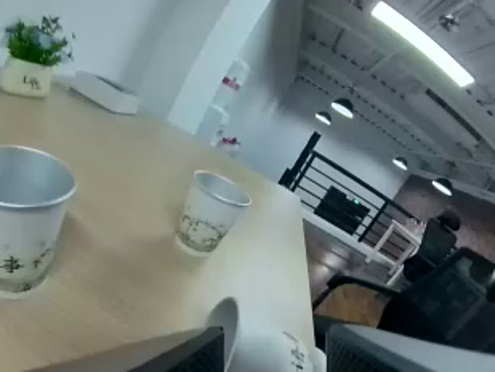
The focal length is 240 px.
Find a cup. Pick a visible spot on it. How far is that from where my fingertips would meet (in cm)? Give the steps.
Where the fingertips would meet: at (283, 312), depth ≈ 11.0 cm
Cup: at (217, 199), depth ≈ 25.8 cm
Forward = object depth - fingertip depth = 25.8 - 11.0 = 14.8 cm
Right of the fingertips ≈ -6.2 cm
Down from the fingertips ≈ -5.6 cm
Distance = √(forward² + right² + down²) = √(14.8² + (-6.2)² + (-5.6)²) = 17.0 cm
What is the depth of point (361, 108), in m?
4.707
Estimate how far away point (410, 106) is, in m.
4.049
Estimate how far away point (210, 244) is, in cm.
29.2
